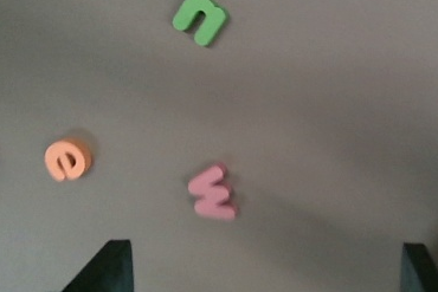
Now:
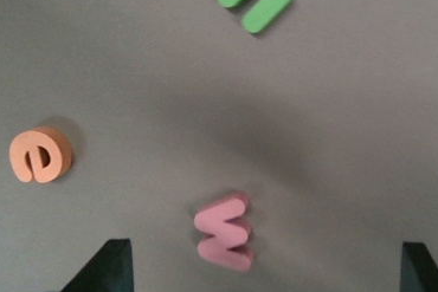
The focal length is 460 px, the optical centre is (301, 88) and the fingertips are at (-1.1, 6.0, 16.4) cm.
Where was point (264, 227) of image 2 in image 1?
[242, 185]
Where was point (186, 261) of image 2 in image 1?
[186, 219]
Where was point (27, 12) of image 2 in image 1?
[38, 55]
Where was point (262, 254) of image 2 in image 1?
[243, 206]
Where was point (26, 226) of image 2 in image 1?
[68, 212]
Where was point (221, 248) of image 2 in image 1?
[211, 205]
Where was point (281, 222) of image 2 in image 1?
[255, 180]
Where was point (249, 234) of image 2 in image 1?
[230, 192]
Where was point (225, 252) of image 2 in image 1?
[214, 208]
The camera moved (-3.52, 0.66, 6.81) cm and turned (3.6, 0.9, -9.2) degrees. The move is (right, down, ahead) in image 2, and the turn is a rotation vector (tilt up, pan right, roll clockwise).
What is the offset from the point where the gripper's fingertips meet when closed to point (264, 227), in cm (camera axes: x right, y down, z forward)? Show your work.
Same point in image 1: (242, 185)
Lens distortion: small
Without the rotation = (242, 185) rotated by (-3.6, -0.9, 9.2) degrees = (216, 204)
Disparity in x = 216 - 264 = -48 px
Pixels from centre = 216 - 301 = -85 px
Depth = (focal length · move right - pixels from centre · move ahead) / disparity = (460 · (-3.52) - (-85) · 6.81) / (-48) = (-1619.2 - (-578.85)) / (-48) = -1040.35 / (-48) = 21.7 cm
Right of the camera = (x - centre x) · depth / focal length = (264 - 301) · 21.7 / 460 = -1.7 cm
Down from the camera = (y - centre y) · depth / focal length = (227 - 88) · 21.7 / 460 = 6.6 cm
Offset = (right, down, depth) - fingertips = (-1.7, 6.6, 21.7) - (-1.1, 6.0, 16.4) = (-0.6, 0.6, 5.3) cm
Between the fingers? no
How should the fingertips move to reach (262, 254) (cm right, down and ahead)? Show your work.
Same point in image 1: (243, 206)
Lens distortion: small
Without the rotation = (243, 206) rotated by (-3.6, -0.9, 9.2) degrees = (214, 226)
Disparity in x = 214 - 262 = -48 px
Pixels from centre = 214 - 301 = -87 px
Depth = (focal length · move right - pixels from centre · move ahead) / disparity = (460 · (-3.52) - (-87) · 6.81) / (-48) = (-1619.2 - (-592.47)) / (-48) = -1026.73 / (-48) = 21.4 cm
Right of the camera = (x - centre x) · depth / focal length = (262 - 301) · 21.4 / 460 = -1.8 cm
Down from the camera = (y - centre y) · depth / focal length = (254 - 88) · 21.4 / 460 = 7.7 cm
Offset = (right, down, depth) - fingertips = (-1.8, 7.7, 21.4) - (-1.1, 6.0, 16.4) = (-0.7, 1.7, 5.0) cm
Between the fingers? no
